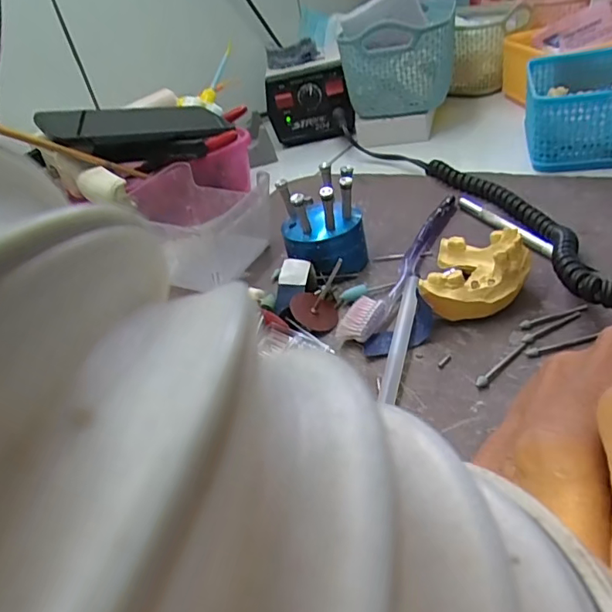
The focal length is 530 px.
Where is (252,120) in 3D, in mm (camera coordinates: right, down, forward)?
(-68, -236, 675)

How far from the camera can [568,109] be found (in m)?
0.424

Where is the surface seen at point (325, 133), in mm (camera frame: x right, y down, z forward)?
(24, -209, 641)

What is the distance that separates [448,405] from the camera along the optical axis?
0.873ft

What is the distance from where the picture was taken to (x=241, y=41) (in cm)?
69.5

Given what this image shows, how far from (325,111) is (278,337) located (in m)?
0.387

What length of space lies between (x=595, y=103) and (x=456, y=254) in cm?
18.7

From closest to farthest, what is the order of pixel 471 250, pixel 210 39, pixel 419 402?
pixel 419 402 < pixel 471 250 < pixel 210 39

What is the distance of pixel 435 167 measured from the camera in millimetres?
484

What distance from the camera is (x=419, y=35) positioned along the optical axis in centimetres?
50.7

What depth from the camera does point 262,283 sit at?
0.395 metres

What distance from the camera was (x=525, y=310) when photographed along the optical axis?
0.312 metres

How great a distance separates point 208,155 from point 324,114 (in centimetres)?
20.3

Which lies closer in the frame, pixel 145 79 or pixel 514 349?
pixel 514 349

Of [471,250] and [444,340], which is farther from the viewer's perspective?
[471,250]

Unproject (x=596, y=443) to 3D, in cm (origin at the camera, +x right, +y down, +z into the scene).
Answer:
(6.3, 3.0, 11.5)

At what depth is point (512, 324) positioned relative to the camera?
306mm

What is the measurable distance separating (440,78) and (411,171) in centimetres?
11.3

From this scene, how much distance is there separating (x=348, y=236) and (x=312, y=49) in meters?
0.382

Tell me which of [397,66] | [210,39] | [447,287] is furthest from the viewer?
[210,39]

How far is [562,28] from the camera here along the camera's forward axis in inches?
23.67

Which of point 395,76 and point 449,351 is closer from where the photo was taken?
point 449,351

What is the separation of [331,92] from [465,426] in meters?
0.469
